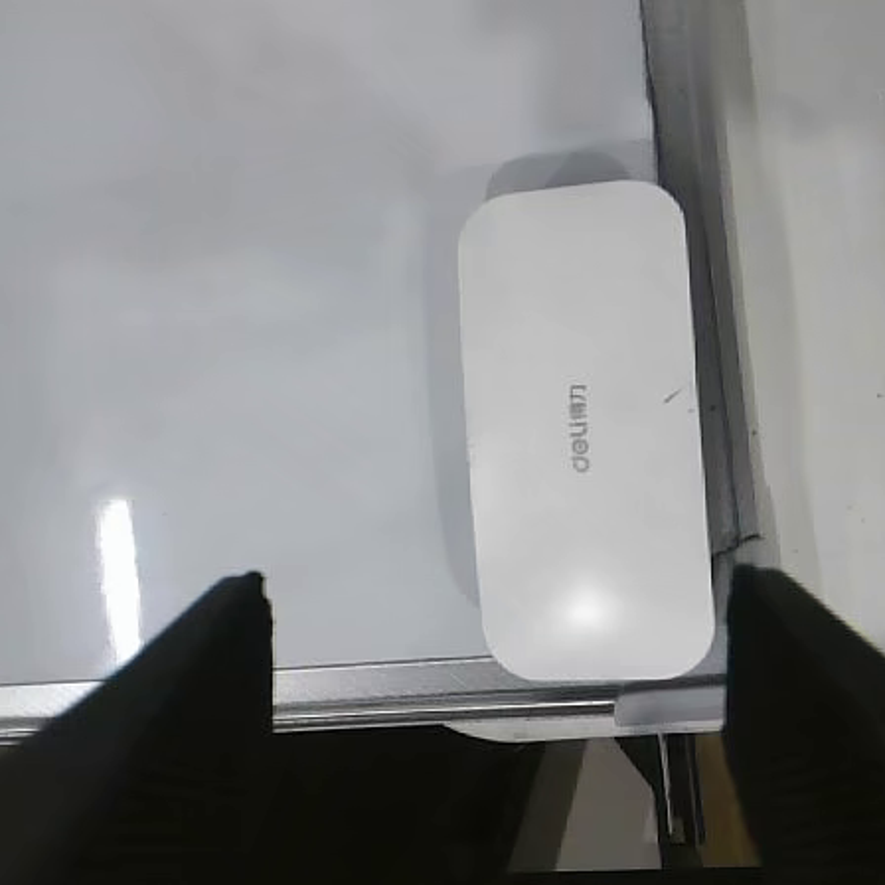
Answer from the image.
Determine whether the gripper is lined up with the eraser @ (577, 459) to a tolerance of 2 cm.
No.
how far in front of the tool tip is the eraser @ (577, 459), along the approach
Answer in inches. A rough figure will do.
5 in.
